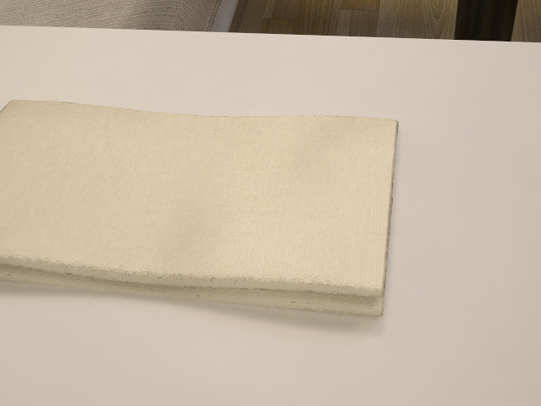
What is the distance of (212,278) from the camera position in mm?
413

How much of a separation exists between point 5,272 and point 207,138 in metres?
0.15

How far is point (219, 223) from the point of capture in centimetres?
43

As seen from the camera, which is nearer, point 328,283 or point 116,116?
point 328,283

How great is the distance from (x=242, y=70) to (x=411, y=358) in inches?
9.9

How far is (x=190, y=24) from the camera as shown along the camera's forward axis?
1.01 metres

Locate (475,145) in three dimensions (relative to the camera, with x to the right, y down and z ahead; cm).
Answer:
(13, -4, 48)

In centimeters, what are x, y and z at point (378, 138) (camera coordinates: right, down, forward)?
(7, -4, 47)

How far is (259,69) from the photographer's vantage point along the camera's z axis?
0.54 meters

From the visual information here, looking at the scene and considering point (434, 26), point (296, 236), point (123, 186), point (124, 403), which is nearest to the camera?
point (124, 403)

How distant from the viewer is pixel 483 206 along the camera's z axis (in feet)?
1.46

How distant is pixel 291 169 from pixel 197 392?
0.14 metres

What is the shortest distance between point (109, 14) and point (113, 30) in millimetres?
473

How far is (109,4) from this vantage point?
3.45 feet

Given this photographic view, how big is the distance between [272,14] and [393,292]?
4.86 feet

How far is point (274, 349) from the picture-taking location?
40 centimetres

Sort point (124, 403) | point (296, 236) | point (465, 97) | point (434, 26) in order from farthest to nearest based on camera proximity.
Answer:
point (434, 26) > point (465, 97) > point (296, 236) > point (124, 403)

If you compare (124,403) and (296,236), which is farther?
(296,236)

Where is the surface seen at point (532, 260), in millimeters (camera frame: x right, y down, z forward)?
(146, 32, 419)

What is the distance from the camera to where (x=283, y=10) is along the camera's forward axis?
1813 millimetres

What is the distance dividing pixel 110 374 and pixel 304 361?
0.34 ft

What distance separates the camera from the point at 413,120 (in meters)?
0.49

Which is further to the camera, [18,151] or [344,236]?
[18,151]
